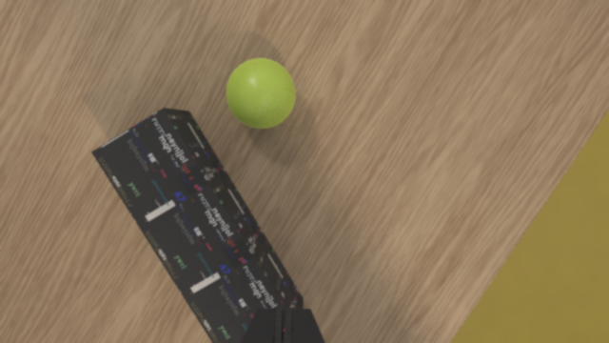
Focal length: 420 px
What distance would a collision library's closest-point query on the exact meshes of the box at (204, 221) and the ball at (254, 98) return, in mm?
43 mm
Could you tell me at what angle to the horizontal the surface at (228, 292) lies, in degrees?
0°
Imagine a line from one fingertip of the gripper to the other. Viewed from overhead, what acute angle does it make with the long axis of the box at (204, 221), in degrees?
59°
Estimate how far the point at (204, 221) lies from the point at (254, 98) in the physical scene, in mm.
118 mm
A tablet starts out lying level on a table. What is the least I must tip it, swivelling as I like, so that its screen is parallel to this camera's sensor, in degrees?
6°
